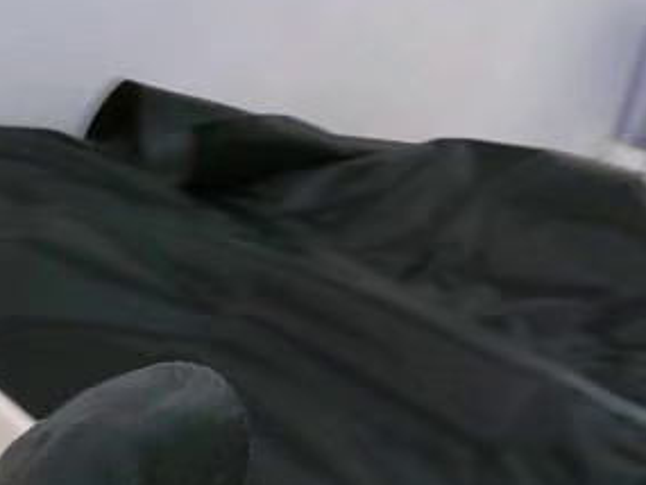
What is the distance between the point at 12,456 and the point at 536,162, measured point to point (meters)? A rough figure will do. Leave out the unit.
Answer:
0.62
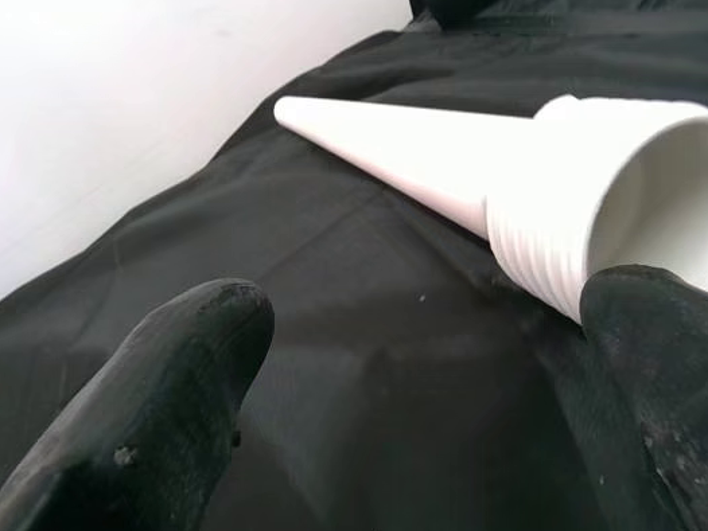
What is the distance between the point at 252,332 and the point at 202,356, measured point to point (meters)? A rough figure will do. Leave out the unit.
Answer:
0.02
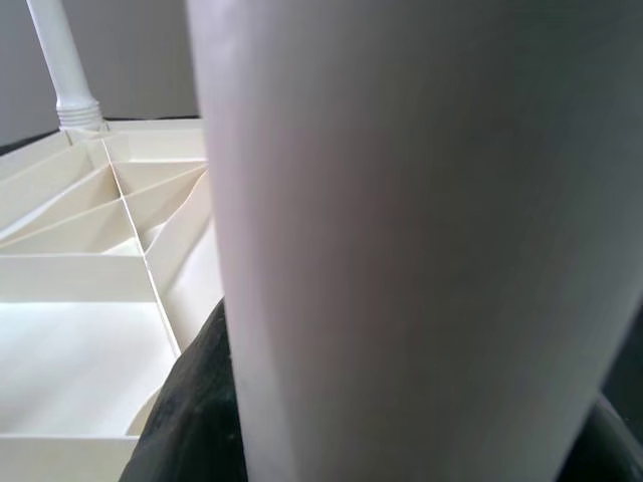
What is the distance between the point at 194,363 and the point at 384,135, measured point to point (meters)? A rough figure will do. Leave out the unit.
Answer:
0.05
